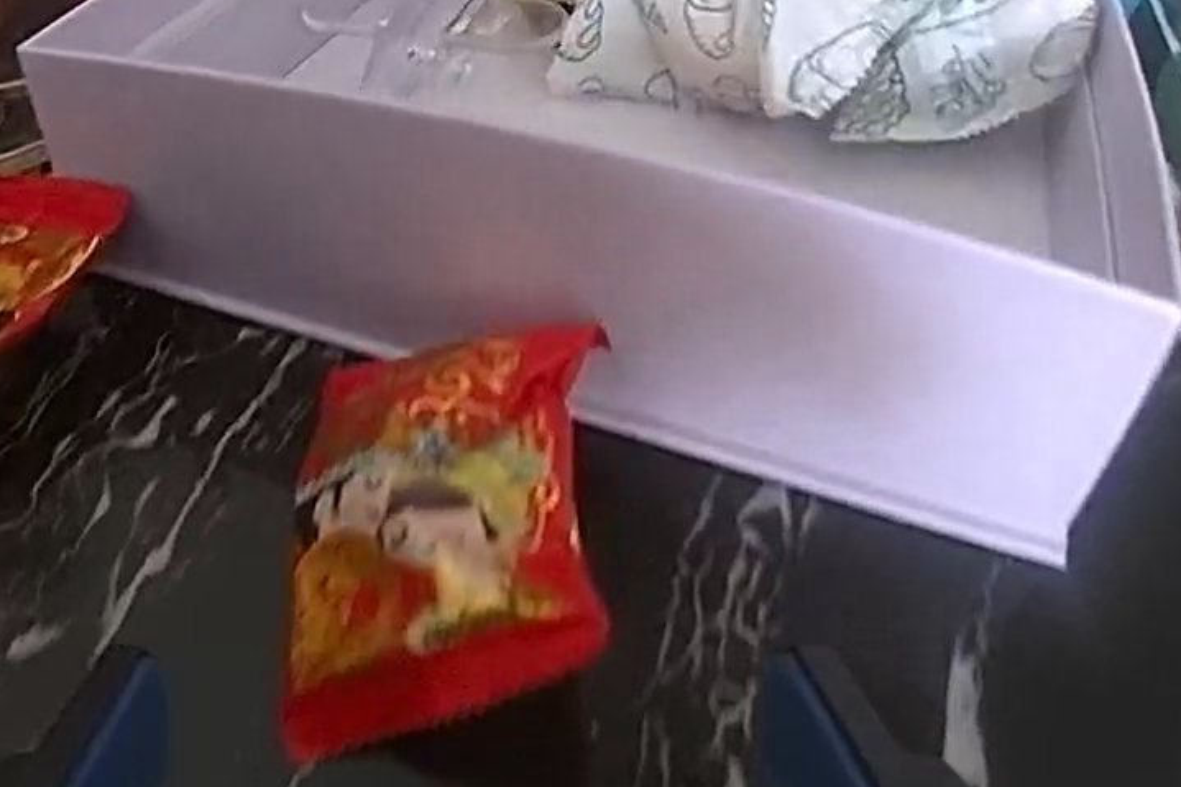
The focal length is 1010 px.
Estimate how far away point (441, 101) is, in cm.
26.2
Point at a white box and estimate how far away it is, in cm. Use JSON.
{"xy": [933, 337], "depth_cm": 14.2}
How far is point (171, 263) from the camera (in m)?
0.214
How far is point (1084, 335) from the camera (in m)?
0.128
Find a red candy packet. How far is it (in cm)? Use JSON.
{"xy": [441, 589], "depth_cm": 13.6}
